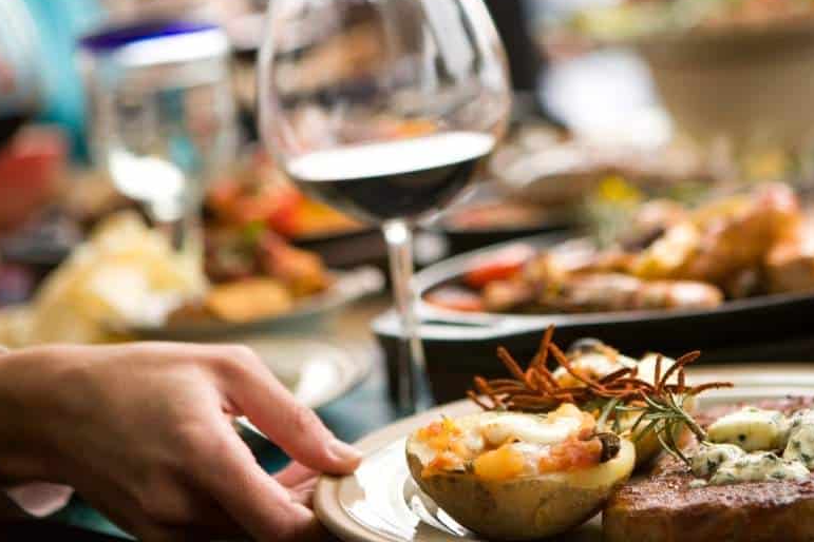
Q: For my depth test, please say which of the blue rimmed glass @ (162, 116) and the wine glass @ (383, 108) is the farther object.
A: the blue rimmed glass
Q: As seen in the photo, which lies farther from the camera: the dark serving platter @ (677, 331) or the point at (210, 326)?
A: the point at (210, 326)
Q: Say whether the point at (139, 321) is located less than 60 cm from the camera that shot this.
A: no
